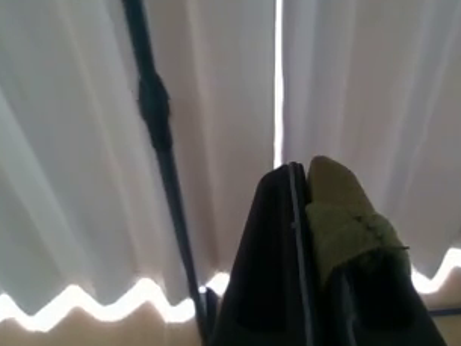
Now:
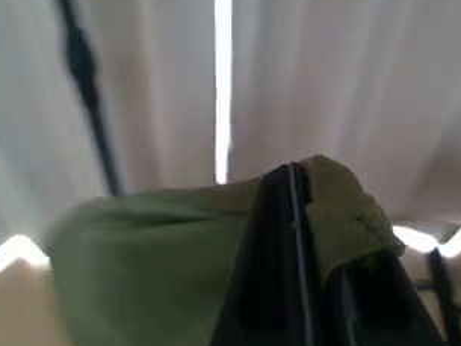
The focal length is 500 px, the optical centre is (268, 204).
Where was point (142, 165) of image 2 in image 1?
[196, 205]
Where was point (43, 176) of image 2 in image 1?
[99, 223]
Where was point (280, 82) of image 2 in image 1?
[332, 112]
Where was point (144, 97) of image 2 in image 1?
[198, 138]
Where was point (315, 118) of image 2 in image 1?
[367, 145]
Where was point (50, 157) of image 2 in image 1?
[107, 204]
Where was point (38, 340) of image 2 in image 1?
out of view
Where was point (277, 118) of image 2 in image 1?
[329, 148]
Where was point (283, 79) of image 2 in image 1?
[335, 109]
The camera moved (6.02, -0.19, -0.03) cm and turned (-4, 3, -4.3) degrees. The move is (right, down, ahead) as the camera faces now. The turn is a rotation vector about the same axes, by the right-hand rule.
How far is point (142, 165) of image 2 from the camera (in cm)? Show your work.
Match in image 1: (196, 205)
Lens distortion: small
Without the rotation = (196, 205) rotated by (4, -3, 4.3) degrees = (170, 163)
Shift in x = 170 − 142 = 28 px
Pixels from centre = 170 − 268 = -98 px
Depth = (focal length × move right − pixels from centre × move ahead) / shift = (500 × 6.02 − (-98) × (-0.03)) / 28 = (3010 − 2.94) / 28 = 3007.06 / 28 = 107.4 cm
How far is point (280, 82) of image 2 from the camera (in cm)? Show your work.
Match in image 1: (332, 112)
Lens distortion: small
Without the rotation = (332, 112) rotated by (4, -3, 4.3) degrees = (314, 80)
Shift in x = 314 − 280 = 34 px
Pixels from centre = 314 − 268 = 46 px
Depth = (focal length × move right − pixels from centre × move ahead) / shift = (500 × 6.02 − 46 × (-0.03)) / 34 = (3010 − (-1.38)) / 34 = 3011.38 / 34 = 88.6 cm
